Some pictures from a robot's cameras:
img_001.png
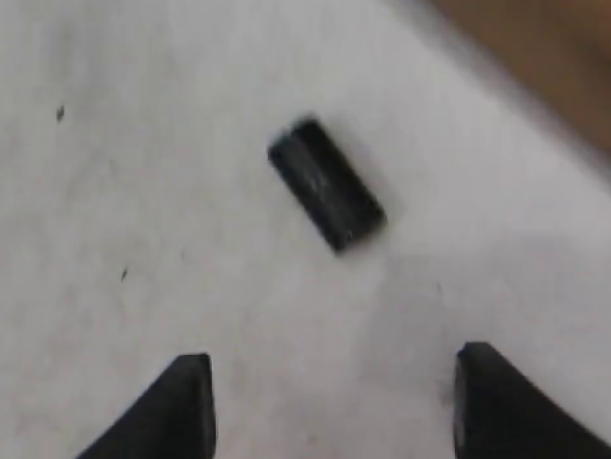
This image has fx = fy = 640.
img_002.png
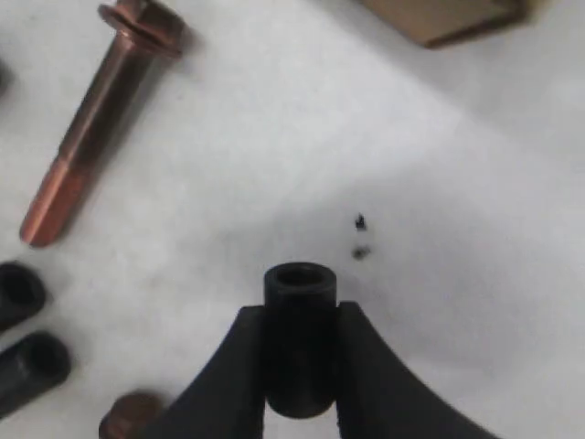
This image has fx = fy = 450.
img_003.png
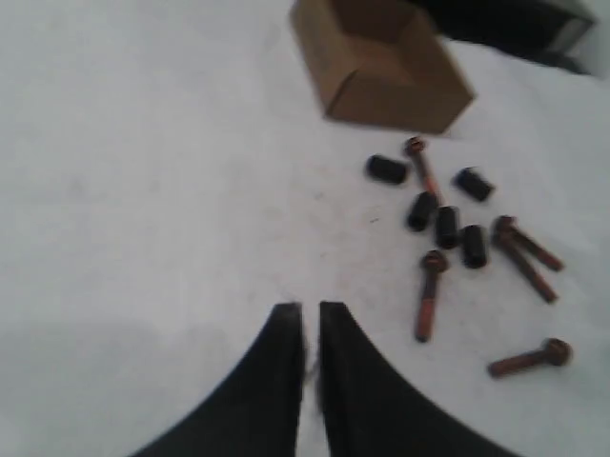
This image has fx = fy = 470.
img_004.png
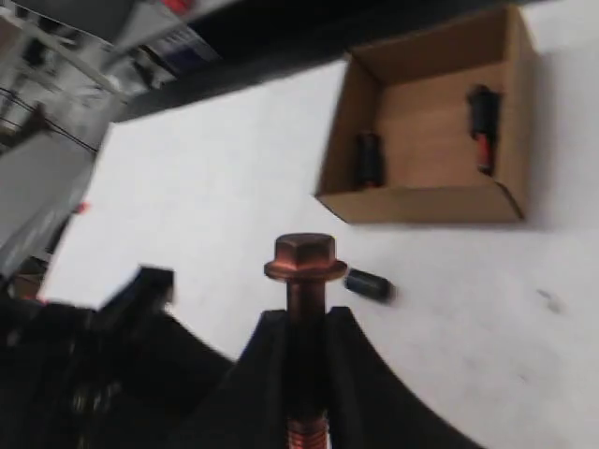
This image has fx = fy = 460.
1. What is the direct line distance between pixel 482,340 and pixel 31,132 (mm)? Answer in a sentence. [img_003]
In the real scene, pixel 482,340 and pixel 31,132 are separated by 367 mm, point to point.
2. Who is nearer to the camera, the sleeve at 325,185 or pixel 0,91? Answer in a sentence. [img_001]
When the sleeve at 325,185 and pixel 0,91 are compared by distance to the camera, the closer is the sleeve at 325,185.
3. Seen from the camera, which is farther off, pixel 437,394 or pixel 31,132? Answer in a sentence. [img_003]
Looking at pixel 437,394 and pixel 31,132, the one further back is pixel 31,132.
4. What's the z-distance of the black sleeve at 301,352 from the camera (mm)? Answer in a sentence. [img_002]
In camera coordinates, the black sleeve at 301,352 has a depth of 100 mm.
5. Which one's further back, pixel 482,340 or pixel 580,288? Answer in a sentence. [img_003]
Ranking pixel 482,340 and pixel 580,288 by depth, the farther comes out as pixel 580,288.
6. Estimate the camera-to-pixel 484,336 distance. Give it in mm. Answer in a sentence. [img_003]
The distance from the camera to pixel 484,336 is 367 mm.
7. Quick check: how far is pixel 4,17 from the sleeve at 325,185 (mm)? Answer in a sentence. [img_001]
The straight-line distance between pixel 4,17 and the sleeve at 325,185 is 107 mm.
